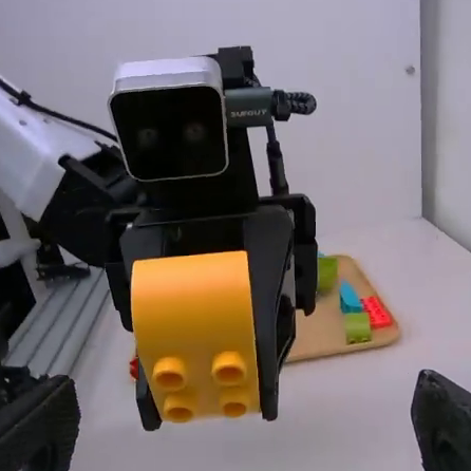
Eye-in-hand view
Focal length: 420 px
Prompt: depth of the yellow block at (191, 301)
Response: 107 mm

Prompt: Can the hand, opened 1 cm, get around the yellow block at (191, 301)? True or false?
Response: False

